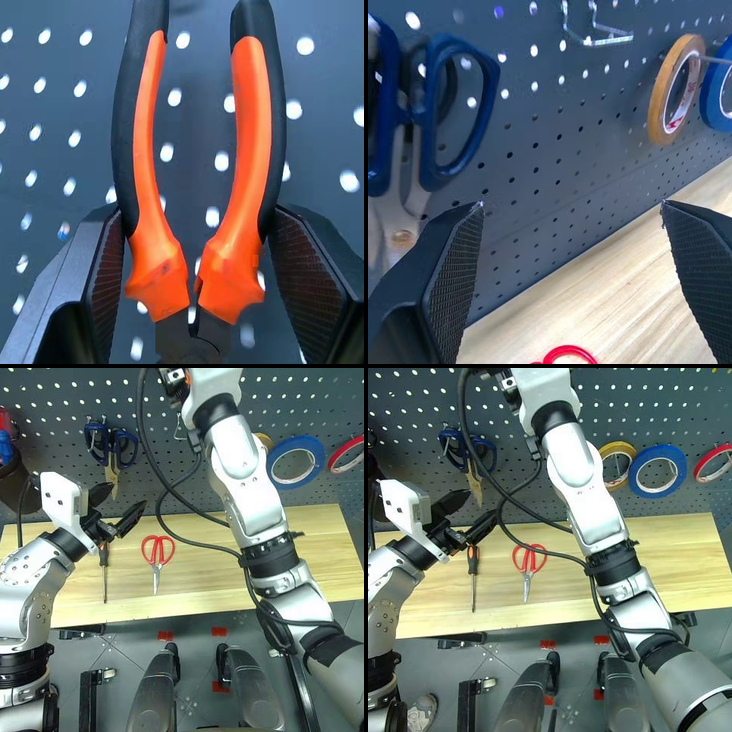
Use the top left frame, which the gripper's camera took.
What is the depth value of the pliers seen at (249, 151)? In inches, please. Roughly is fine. 3
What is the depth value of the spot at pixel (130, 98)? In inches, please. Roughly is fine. 3
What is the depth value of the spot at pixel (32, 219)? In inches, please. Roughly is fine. 6
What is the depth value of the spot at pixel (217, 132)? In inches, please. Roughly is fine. 5
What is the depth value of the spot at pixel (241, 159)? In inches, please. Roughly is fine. 3
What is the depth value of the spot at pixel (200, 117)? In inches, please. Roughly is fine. 5
